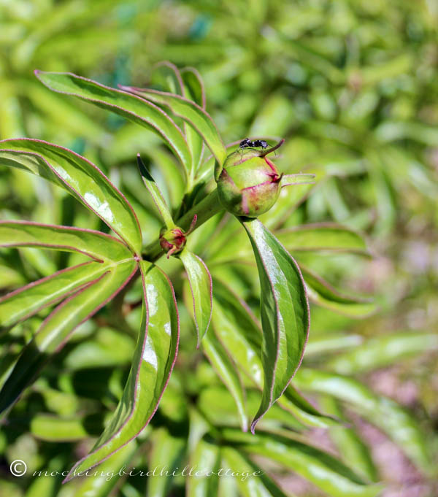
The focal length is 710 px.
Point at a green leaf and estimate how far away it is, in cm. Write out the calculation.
Pixel: (141, 368)
Edge pixels: (67, 479), (170, 282)
Apparent span = sqrt((170 - 67)^2 + (479 - 282)^2) = 222 px
Real span: about 6.8 cm
Distance from the camera = focal length * real span / apparent span = 710 * 6.8 / 222 = 21.7 cm
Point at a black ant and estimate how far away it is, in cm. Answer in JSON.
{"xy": [252, 144], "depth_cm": 22.5}
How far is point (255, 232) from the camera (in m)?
0.211
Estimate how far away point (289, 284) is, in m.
0.208
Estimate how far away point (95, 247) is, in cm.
23.0
